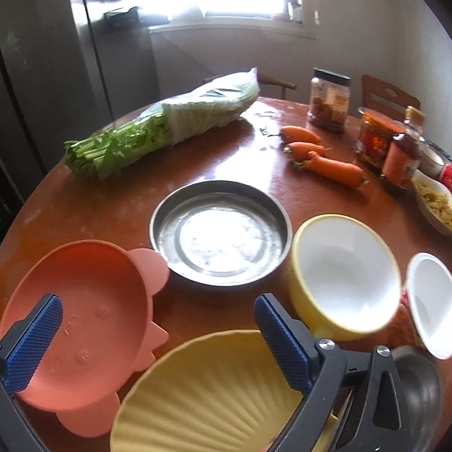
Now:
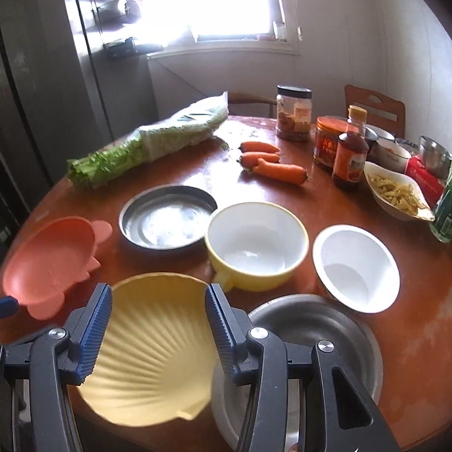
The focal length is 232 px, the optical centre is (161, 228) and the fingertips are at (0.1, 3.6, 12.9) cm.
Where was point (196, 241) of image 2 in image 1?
[270, 272]
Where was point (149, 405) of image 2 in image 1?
out of view
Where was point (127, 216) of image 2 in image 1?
[158, 225]
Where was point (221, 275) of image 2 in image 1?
[321, 331]
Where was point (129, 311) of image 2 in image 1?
[188, 384]
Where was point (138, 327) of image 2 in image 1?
[201, 405]
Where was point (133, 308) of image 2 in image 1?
[193, 381]
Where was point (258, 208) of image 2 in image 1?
[340, 225]
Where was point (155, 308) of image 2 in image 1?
[224, 376]
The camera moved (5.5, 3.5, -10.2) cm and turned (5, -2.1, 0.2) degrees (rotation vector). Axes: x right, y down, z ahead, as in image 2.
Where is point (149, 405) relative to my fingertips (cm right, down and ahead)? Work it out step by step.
Same point in image 1: out of view, so can't triangulate
Depth ≈ 15.3 cm
Right of the camera ≈ -1.0 cm
Down from the camera ≈ 14.9 cm
From the fingertips = (right, down, depth) − fingertips = (-1.0, 14.9, 15.3) − (0.1, 3.6, 12.9) = (-1.1, 11.3, 2.4) cm
Between the fingers? no
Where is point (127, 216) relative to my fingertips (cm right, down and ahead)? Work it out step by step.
Same point in image 1: (158, 225)
Lens distortion: small
Corrected for the turn = (158, 225) rotated by (-5, 2.1, -0.2) degrees = (167, 245)
Parallax in x = 167 − 127 = 40 px
Pixels from centre = 167 − 161 = 6 px
Depth = (focal length × move right − pixels from centre × move ahead) ÷ parallax = (232 × 5.5 − 6 × (-10.2)) ÷ 40 = (1276 − (-61.2)) ÷ 40 = 1337.2 ÷ 40 = 33.4 cm
Right of the camera = (x − centre x) × depth ÷ focal length = (127 − 161) × 33.4 ÷ 232 = -4.9 cm
Down from the camera = (y − centre y) × depth ÷ focal length = (216 − 228) × 33.4 ÷ 232 = -1.7 cm
From the fingertips = (right, down, depth) − fingertips = (-4.9, -1.7, 33.4) − (0.1, 3.6, 12.9) = (-5.0, -5.3, 20.5) cm
Between the fingers? no
